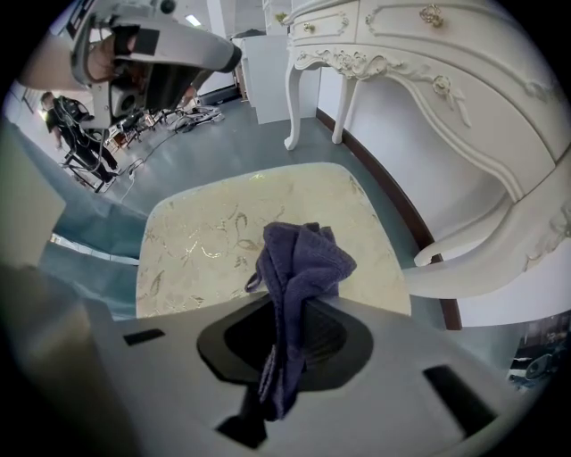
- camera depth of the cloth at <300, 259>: 3.9 inches.
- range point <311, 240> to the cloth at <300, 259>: 0.7 inches.
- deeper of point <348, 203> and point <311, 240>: Point <348, 203>.
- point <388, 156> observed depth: 23.4 inches.
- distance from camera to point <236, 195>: 6.4 inches.
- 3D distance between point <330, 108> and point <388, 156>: 28.0 inches.
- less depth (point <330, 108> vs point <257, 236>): Point <257, 236>.
